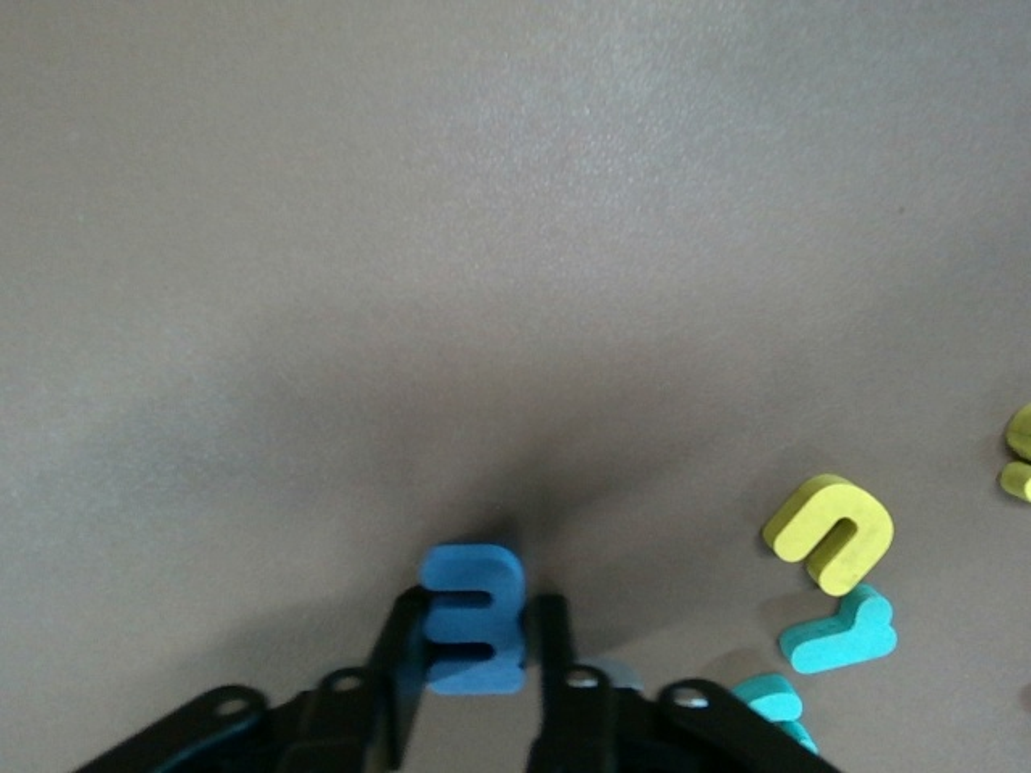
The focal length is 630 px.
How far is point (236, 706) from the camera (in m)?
0.108
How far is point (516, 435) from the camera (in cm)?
14.7
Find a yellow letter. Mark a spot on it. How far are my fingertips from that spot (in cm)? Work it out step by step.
Where the fingertips would meet: pixel (481, 629), depth ≈ 16.4 cm
Yellow letter: pixel (830, 532), depth ≈ 15.1 cm
Ahead = object depth - fingertip depth = 15.1 - 16.4 = -1.3 cm
Right of the fingertips ≈ 8.6 cm
Down from the fingertips ≈ -2.8 cm
Straight-line distance = √(ahead² + right² + down²) = √((-1.3)² + 8.6² + (-2.8)²) = 9.1 cm
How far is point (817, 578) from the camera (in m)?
0.148
